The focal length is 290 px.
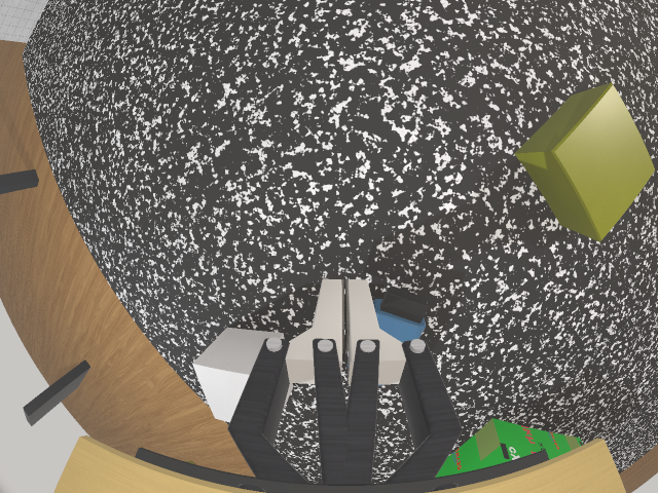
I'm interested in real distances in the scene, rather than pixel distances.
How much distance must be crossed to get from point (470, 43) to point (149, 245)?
195 mm

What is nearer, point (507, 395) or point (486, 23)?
point (486, 23)

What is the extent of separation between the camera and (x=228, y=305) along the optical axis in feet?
0.475

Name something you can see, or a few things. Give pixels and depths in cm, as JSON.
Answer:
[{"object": "block", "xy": [229, 368], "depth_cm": 11.4}]

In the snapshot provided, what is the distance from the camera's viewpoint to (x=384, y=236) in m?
0.119

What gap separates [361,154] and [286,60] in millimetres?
55

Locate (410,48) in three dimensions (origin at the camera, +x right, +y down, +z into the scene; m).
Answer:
(0.034, -0.081, 0.095)

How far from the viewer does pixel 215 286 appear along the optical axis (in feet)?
0.470

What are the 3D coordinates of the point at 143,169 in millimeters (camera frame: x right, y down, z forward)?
(-105, -43, 134)

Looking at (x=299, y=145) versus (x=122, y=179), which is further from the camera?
(x=122, y=179)

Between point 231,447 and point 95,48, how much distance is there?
5.971ft

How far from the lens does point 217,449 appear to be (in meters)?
1.363

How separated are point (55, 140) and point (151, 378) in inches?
63.47

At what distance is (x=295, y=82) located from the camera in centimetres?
10.8

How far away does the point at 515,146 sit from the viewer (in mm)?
97

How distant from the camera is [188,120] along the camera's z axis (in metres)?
0.121

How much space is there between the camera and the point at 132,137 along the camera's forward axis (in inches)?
5.12
